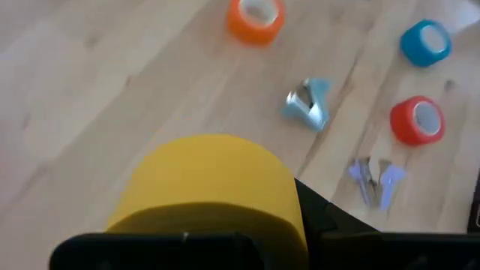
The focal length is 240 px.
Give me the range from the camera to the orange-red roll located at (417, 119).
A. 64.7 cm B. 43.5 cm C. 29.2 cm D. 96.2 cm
C.
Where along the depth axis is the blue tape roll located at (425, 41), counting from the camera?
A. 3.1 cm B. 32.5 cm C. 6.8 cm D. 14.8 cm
B.
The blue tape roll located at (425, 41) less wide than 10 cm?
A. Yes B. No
A.
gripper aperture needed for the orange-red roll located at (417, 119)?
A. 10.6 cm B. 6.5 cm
B.
